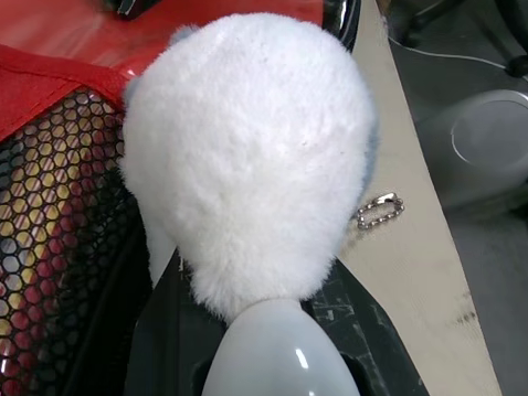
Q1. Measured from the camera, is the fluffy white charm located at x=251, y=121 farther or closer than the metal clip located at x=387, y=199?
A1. closer

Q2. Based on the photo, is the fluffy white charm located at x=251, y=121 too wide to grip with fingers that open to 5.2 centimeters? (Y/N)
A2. N

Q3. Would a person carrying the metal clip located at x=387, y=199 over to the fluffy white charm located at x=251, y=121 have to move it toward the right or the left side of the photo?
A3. left

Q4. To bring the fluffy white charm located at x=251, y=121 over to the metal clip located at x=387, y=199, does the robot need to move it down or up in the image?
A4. down

